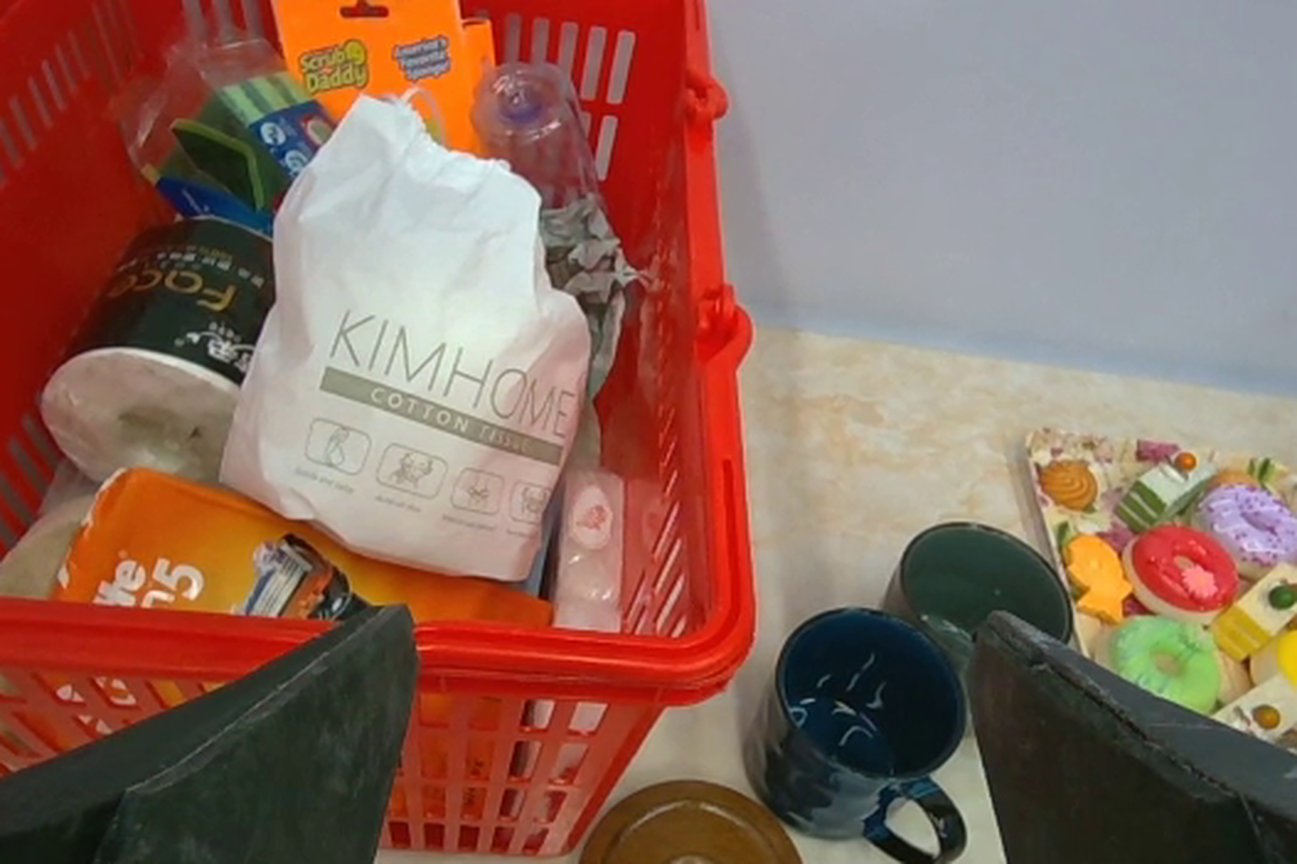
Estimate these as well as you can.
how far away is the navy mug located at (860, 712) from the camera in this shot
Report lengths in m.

About 0.505m.

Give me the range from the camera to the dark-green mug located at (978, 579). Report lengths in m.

About 0.514m.

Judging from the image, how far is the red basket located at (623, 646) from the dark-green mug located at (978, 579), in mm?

About 320mm.

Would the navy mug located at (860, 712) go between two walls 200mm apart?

Yep.

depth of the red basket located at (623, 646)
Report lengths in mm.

About 245mm.

